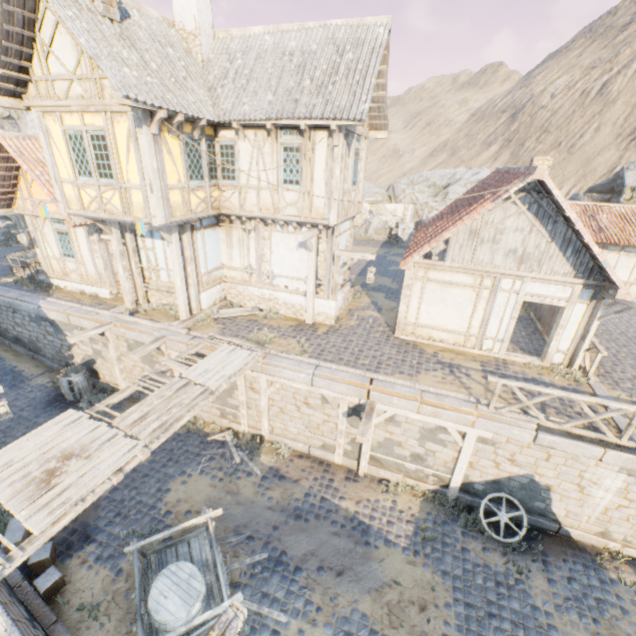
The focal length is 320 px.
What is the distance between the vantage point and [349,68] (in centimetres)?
981

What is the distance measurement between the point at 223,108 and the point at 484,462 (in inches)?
534

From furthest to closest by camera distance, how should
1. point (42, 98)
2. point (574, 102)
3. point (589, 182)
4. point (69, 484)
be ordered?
1. point (574, 102)
2. point (589, 182)
3. point (42, 98)
4. point (69, 484)

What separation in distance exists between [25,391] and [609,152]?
2440 inches

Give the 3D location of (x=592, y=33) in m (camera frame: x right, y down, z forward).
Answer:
(57.89, -60.08, 67.39)

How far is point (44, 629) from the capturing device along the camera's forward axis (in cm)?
650

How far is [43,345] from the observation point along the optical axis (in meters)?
14.4

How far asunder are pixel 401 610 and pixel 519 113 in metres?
76.4

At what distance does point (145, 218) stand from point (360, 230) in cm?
2257

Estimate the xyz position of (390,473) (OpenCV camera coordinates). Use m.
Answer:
(2.31, 4.97, 10.28)

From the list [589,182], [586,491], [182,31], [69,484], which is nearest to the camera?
[69,484]

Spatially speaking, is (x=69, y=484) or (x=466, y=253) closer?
(x=69, y=484)

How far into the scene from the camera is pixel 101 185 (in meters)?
9.76

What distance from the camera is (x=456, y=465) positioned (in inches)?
366

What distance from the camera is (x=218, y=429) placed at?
11.8 metres

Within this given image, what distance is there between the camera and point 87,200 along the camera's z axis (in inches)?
401

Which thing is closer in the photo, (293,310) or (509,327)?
(509,327)

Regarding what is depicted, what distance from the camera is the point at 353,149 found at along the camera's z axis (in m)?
11.3

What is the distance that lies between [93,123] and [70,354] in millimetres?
9664

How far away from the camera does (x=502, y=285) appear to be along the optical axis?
10.4 meters

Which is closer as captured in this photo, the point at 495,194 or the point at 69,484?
the point at 69,484

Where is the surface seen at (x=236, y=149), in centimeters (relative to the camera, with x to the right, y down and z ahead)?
(-280, -581, 1104)

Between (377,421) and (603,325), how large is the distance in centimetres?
1211
